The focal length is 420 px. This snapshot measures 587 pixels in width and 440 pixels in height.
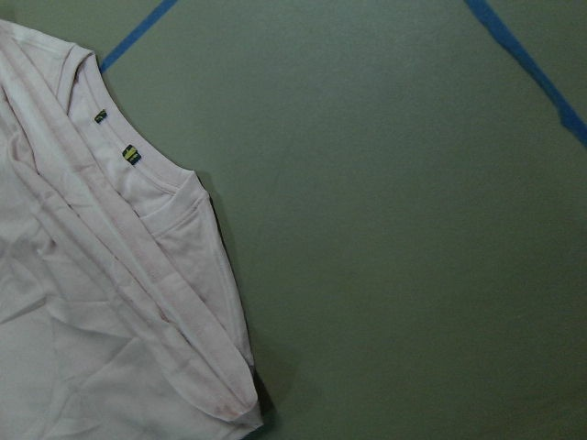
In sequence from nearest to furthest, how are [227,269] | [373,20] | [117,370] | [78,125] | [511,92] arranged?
[511,92] < [373,20] < [227,269] < [117,370] < [78,125]

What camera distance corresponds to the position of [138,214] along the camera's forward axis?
35.7cm

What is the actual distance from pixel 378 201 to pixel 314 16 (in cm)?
14.3

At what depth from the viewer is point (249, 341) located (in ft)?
1.054

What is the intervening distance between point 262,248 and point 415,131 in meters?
0.137

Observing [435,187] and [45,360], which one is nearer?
[435,187]

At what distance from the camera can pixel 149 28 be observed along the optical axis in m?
0.356

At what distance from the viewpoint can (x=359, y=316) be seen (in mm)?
292

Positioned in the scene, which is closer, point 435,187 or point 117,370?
point 435,187

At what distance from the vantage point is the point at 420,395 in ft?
0.909

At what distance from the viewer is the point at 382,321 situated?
28.7cm

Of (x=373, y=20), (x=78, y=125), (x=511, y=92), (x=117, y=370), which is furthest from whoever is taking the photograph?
(x=78, y=125)

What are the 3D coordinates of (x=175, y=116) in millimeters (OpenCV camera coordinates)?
(-97, -83, 347)

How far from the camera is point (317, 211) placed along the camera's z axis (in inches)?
11.97

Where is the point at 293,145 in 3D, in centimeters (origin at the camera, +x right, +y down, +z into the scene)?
(0.0, -5.4, 31.2)

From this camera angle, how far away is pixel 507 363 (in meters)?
0.261

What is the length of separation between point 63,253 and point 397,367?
298 mm

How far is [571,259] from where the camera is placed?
0.251 m

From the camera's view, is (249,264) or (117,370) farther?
(117,370)

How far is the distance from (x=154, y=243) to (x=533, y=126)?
287 mm

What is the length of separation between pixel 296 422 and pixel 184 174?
207 millimetres

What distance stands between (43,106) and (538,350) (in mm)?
445

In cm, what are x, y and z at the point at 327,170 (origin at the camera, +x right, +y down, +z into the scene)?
(2.4, -3.4, 30.3)
